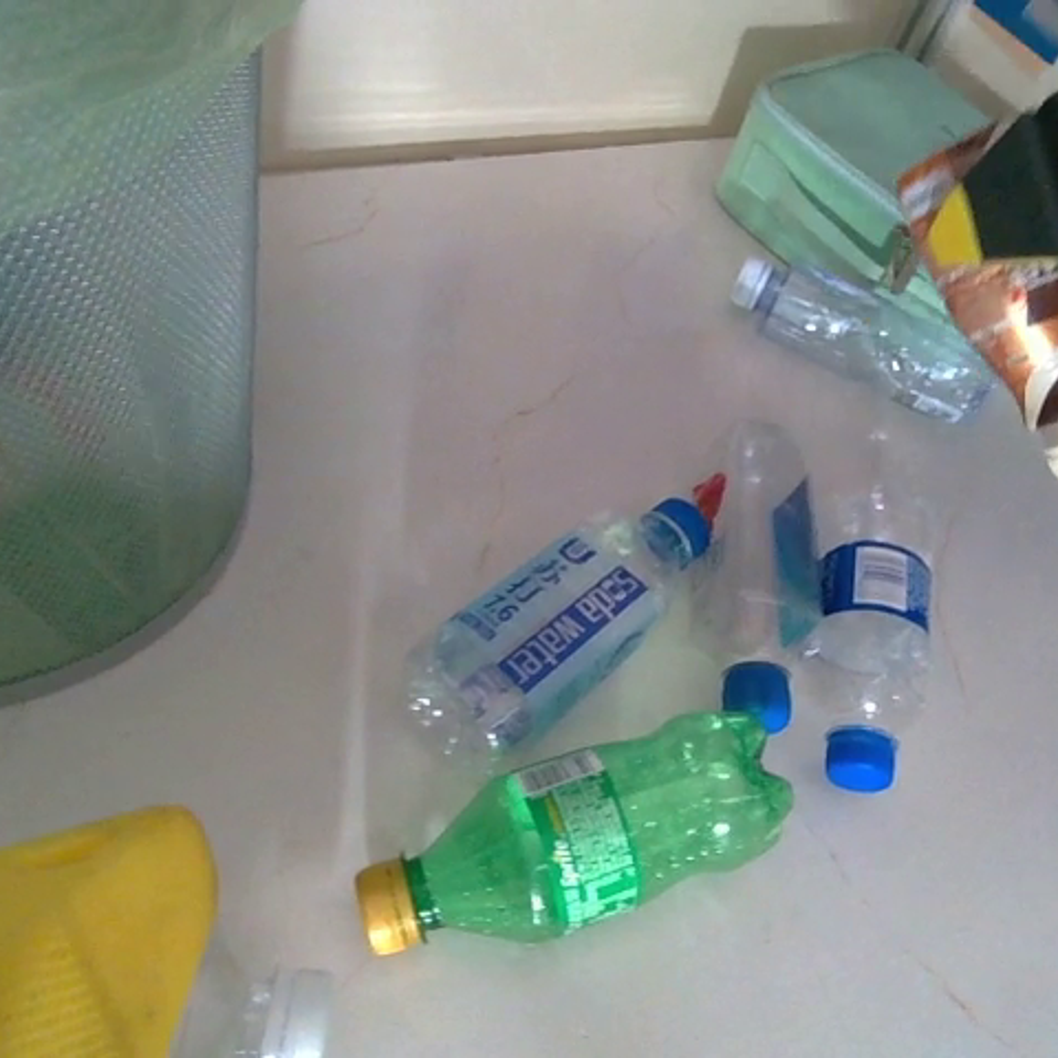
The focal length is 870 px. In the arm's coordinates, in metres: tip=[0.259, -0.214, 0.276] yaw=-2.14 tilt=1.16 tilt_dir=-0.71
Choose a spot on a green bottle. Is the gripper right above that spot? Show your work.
Green bottle: pixel (571, 838)
Spot straight below the gripper: below the image
Offset right in the image ≈ 0.037 m
Offset up in the image ≈ 0.074 m
Image right, in the arm's axes = (cos(yaw), sin(yaw)) = (cos(-2.14), sin(-2.14)) = (-0.539, -0.842)
Image up, in the arm's axes = (-sin(yaw), cos(yaw)) = (0.842, -0.539)
Move = offset right · image right + offset up · image up = 0.037 · (-0.539, -0.842) + 0.074 · (0.842, -0.539) = (0.042, -0.071) m
Target = tip + move = (0.259, -0.214) + (0.042, -0.071) = (0.301, -0.285) m
Length of the move = √(0.042² + (-0.071)²) = 0.082 m
Lined up (within 0.02 m)? 0.082 ≥ 0.02, so no
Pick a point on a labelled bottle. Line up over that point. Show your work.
Labelled bottle: pixel (512, 660)
Spot straight below the gripper: below the image
Offset right in the image ≈ 0.011 m
Offset up in the image ≈ 0.139 m
Image right, in the arm's axes = (cos(yaw), sin(yaw)) = (cos(-2.14), sin(-2.14)) = (-0.539, -0.842)
Image up, in the arm's axes = (-sin(yaw), cos(yaw)) = (0.842, -0.539)
Move = offset right · image right + offset up · image up = 0.011 · (-0.539, -0.842) + 0.139 · (0.842, -0.539) = (0.111, -0.084) m
Target = tip + move = (0.259, -0.214) + (0.111, -0.084) = (0.370, -0.298) m
Length of the move = √(0.111² + (-0.084)²) = 0.139 m
Lined up already (within 0.02 m)? 0.139 ≥ 0.02, so no
